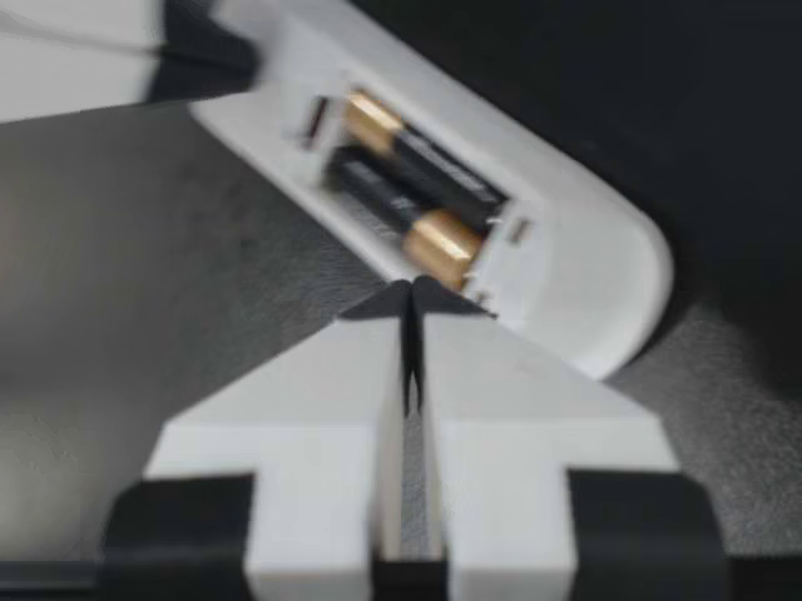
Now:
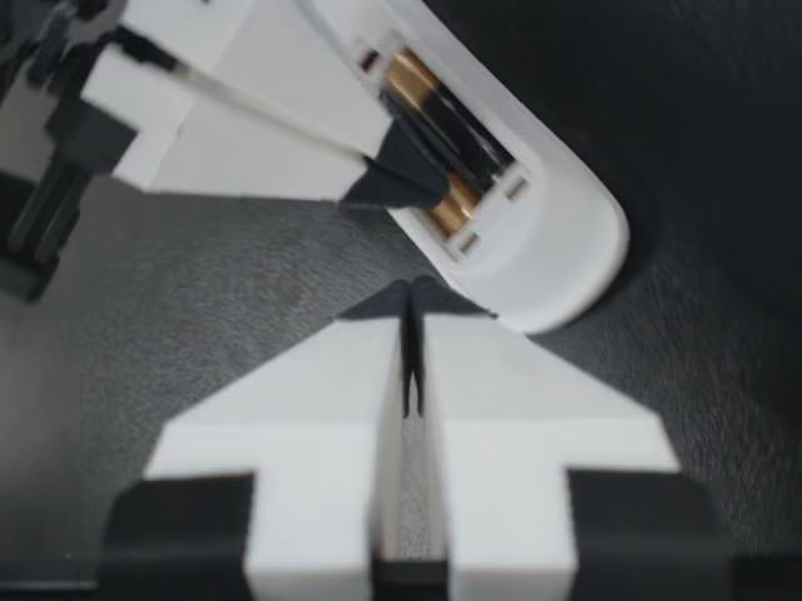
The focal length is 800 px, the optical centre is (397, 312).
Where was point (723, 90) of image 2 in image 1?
[754, 57]
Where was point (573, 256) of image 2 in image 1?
[606, 298]
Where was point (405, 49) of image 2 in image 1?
[358, 90]
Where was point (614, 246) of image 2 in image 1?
[655, 281]
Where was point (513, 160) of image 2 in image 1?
[508, 200]
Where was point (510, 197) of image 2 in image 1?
[514, 240]
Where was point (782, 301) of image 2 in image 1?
out of view
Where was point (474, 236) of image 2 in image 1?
[482, 294]
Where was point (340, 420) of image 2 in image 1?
moved
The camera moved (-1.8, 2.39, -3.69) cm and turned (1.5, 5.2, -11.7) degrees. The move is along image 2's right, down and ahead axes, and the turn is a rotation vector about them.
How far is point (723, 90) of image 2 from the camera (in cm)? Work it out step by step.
Same point in image 1: (754, 57)
Lens distortion: small
Without the rotation = (754, 57) rotated by (-1.5, -5.2, 11.7) degrees = (708, 156)
Disparity in y = 156 − 90 = 66 px
Pixels from centre = 156 − 312 = -156 px
Depth = (focal length × move down − pixels from centre × move ahead) / disparity = (800 × 2.39 − (-156) × (-3.69)) / 66 = (1912 − 575.64) / 66 = 1336.36 / 66 = 20.2 cm
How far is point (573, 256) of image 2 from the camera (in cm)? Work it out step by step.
Same point in image 1: (606, 298)
Lens distortion: small
Without the rotation = (606, 298) rotated by (-1.5, -5.2, 11.7) degrees = (527, 353)
Disparity in y = 353 − 256 = 97 px
Pixels from centre = 353 − 312 = 41 px
Depth = (focal length × move down − pixels from centre × move ahead) / disparity = (800 × 2.39 − 41 × (-3.69)) / 97 = (1912 − (-151.29)) / 97 = 2063.29 / 97 = 21.3 cm
